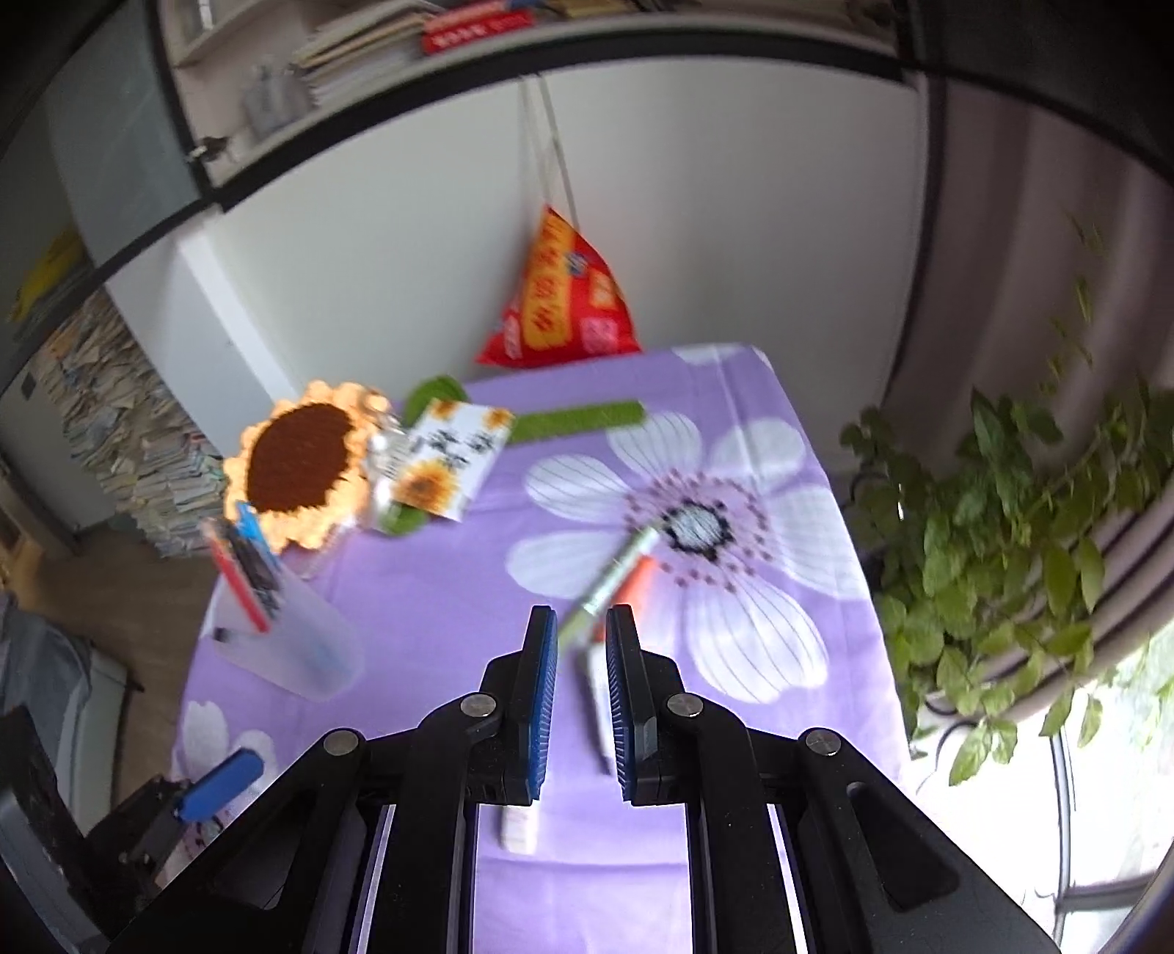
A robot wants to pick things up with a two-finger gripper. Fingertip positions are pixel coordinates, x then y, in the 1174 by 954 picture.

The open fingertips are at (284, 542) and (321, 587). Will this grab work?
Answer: No

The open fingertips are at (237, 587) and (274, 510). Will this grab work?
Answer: Yes

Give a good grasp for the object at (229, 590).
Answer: [[210, 575], [285, 531]]

